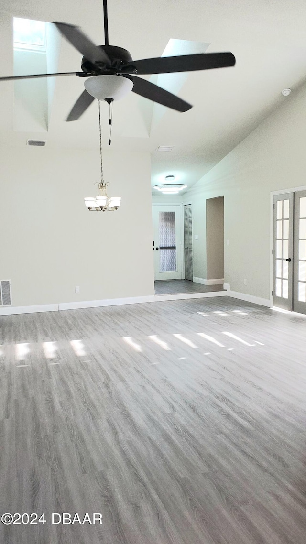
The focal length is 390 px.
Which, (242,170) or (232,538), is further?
(242,170)

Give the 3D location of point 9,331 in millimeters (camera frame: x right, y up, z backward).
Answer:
(-2146, -882, -5848)

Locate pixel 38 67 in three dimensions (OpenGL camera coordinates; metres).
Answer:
(-1.74, 3.09, -5.93)

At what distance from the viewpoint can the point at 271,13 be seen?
171 inches

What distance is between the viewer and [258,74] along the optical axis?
224 inches

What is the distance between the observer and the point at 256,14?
14.3ft

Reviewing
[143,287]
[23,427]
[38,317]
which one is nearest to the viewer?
[23,427]

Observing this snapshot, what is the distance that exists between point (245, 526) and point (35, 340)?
403cm

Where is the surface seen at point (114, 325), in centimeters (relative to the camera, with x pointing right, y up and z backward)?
(-59, -83, -608)

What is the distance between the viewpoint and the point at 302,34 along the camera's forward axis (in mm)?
4824

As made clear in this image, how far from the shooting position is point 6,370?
408 cm

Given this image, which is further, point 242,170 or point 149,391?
point 242,170

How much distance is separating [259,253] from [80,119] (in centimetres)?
401

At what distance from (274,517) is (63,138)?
256 inches

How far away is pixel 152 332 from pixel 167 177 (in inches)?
196

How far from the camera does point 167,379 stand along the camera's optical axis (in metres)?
3.69

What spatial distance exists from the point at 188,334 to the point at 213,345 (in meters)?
0.60

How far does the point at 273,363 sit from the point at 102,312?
374 centimetres

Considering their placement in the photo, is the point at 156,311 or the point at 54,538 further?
the point at 156,311

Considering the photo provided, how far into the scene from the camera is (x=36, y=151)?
23.6ft

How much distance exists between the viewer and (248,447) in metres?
2.49

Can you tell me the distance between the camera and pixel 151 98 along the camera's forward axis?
321 cm

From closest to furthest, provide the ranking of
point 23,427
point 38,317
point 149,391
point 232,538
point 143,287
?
point 232,538 < point 23,427 < point 149,391 < point 38,317 < point 143,287
